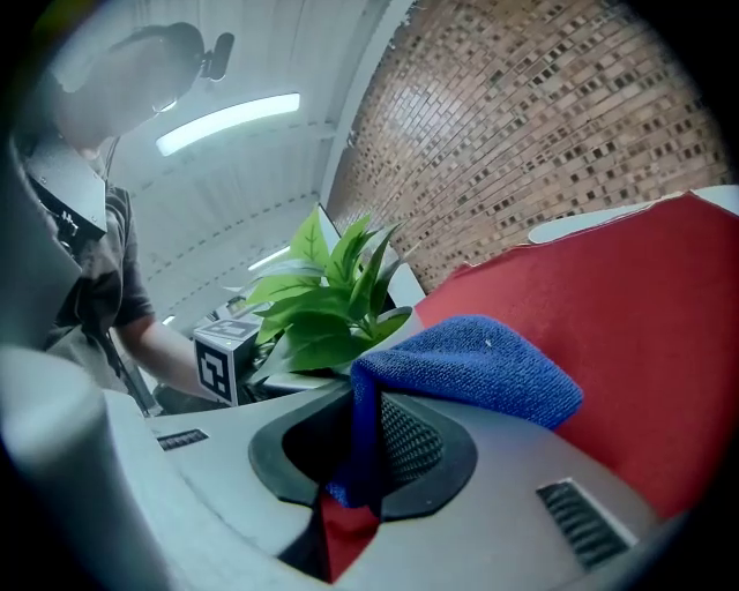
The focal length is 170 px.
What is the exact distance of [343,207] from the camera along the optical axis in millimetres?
2720

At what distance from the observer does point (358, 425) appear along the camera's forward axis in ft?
0.302

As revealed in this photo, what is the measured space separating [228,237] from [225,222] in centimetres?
44.7

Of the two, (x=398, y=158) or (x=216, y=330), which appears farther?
(x=398, y=158)

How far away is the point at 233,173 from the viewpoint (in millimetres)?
1720

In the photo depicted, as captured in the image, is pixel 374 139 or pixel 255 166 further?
pixel 255 166

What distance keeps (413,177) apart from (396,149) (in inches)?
13.35

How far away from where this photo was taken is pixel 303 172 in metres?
2.562

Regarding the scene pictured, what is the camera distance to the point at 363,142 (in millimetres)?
1631

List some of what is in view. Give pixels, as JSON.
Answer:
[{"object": "blue cloth", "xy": [473, 369]}, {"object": "red table cover", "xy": [658, 335]}]

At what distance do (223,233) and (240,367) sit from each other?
385.1 cm

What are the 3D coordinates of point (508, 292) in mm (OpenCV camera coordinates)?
(236, -7, 251)

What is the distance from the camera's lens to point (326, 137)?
1.874 meters

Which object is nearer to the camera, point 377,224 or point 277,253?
point 377,224

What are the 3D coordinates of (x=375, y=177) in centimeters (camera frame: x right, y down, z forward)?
(7.0, -140.7, 181.3)

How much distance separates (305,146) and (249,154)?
0.831 m

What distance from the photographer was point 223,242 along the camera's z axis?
281.7 centimetres

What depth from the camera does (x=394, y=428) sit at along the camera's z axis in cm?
8.9
